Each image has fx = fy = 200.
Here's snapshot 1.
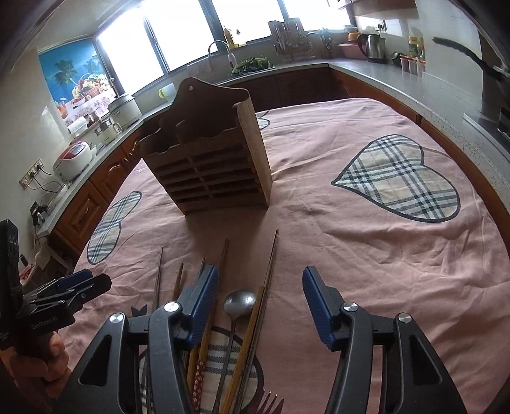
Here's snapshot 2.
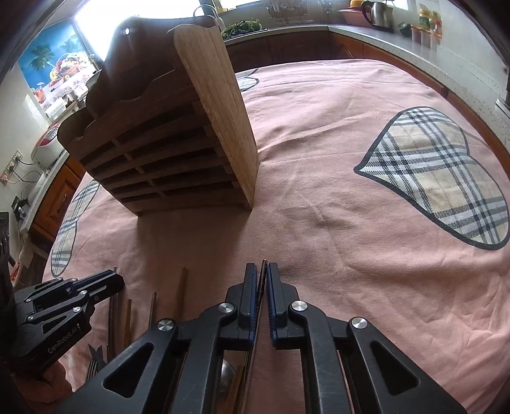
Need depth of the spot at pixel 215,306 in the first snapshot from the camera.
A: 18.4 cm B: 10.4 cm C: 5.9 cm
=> A: 18.4 cm
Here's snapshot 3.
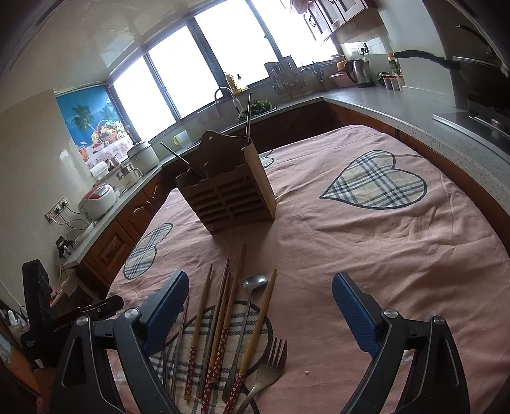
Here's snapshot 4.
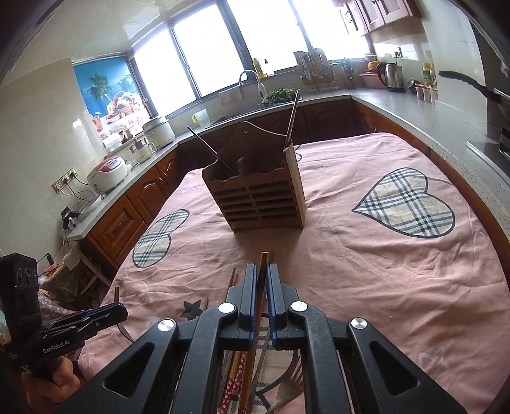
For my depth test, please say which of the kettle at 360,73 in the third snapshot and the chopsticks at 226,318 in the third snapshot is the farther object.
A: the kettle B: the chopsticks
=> A: the kettle
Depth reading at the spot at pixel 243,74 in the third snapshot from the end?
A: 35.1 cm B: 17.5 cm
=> A: 35.1 cm
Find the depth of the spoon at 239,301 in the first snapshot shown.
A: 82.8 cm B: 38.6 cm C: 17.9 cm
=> C: 17.9 cm
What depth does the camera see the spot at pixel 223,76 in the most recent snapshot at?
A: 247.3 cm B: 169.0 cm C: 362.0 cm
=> B: 169.0 cm
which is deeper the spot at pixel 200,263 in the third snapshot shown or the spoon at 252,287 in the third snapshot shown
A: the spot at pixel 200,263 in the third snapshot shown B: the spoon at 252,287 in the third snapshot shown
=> A: the spot at pixel 200,263 in the third snapshot shown
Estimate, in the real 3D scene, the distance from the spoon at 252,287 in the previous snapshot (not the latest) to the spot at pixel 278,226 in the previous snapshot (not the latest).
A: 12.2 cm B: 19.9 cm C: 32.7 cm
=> A: 12.2 cm
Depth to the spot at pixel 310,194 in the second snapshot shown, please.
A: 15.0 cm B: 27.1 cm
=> A: 15.0 cm
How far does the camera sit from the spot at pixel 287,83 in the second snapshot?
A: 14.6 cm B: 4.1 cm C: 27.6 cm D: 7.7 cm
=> C: 27.6 cm
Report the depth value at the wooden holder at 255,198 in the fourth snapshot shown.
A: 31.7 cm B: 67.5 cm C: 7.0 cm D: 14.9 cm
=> A: 31.7 cm
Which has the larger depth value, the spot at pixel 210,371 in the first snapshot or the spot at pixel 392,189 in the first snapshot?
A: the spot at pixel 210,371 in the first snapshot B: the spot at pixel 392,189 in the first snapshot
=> B: the spot at pixel 392,189 in the first snapshot
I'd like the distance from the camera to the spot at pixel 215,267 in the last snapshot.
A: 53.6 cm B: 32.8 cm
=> B: 32.8 cm
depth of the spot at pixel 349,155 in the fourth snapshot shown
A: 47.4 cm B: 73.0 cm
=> A: 47.4 cm
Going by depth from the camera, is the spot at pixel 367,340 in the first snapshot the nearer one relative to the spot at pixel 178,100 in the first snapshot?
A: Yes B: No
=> A: Yes
